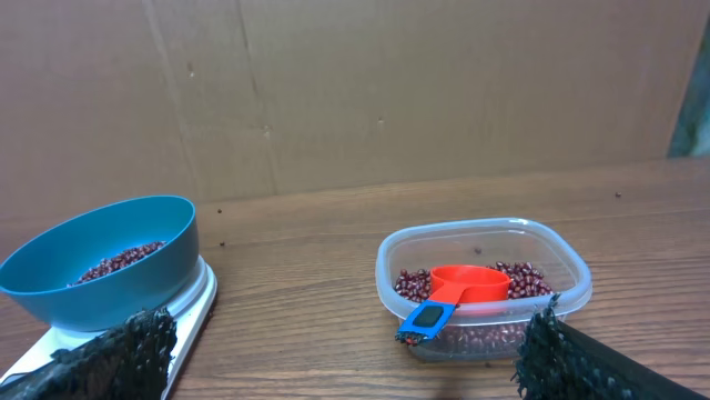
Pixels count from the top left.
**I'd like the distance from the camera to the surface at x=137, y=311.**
31.2 cm.

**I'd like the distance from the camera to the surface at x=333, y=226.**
51.9 cm.

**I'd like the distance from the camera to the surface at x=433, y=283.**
29.4 cm.

